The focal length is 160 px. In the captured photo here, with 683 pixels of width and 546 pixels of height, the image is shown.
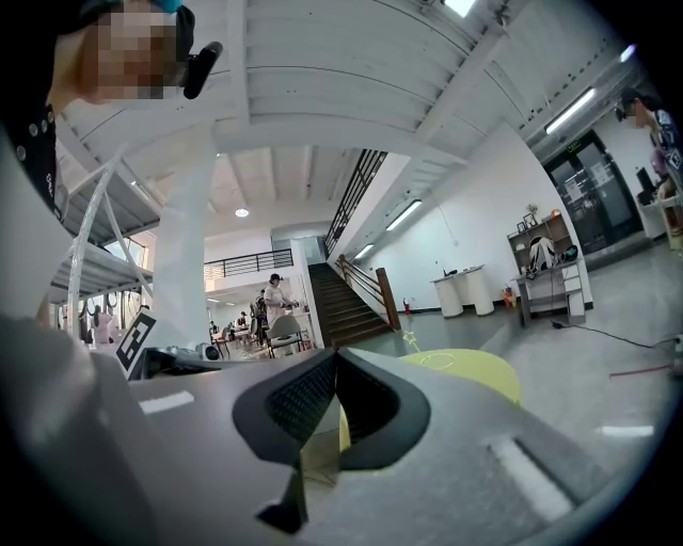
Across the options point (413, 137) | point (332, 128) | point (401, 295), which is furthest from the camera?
point (401, 295)

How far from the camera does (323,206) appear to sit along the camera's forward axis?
7459mm

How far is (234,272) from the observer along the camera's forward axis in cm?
592.9

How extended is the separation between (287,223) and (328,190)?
2431 millimetres

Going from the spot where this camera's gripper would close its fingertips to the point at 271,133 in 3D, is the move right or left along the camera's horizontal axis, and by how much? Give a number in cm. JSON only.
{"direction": "left", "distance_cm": 61.2}

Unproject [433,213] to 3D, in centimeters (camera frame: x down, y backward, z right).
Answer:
(-115.7, -293.3, 192.0)

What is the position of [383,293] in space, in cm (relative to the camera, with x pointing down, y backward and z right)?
(46.1, -299.8, 82.7)

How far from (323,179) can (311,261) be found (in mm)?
3678

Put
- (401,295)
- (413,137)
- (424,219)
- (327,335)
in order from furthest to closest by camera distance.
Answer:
(401,295)
(424,219)
(327,335)
(413,137)

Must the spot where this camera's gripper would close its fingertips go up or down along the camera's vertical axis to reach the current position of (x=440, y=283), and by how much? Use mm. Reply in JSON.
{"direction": "down", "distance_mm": 190}

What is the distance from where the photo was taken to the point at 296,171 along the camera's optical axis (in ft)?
18.30

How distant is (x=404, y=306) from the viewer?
4.20 m

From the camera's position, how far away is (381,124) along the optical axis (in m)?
1.41

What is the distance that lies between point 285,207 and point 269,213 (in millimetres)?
799

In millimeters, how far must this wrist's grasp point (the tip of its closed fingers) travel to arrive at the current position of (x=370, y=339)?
2947

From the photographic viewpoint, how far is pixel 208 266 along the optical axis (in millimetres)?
5668

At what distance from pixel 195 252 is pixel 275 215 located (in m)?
6.76

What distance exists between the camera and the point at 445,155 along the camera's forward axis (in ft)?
5.68

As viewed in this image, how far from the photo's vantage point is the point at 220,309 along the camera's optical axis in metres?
6.22

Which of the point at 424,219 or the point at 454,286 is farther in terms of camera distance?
the point at 424,219

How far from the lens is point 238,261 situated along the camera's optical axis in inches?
239.31

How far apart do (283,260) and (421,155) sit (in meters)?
6.20

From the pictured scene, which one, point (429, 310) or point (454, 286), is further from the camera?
point (429, 310)

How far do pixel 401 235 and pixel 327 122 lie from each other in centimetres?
331.2

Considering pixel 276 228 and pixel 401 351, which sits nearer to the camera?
pixel 401 351

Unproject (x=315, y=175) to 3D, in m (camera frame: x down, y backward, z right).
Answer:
(-3.895, -5.998, -1.039)

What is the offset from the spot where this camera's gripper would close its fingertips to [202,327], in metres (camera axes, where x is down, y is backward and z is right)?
(0.274, -0.599, -0.771)
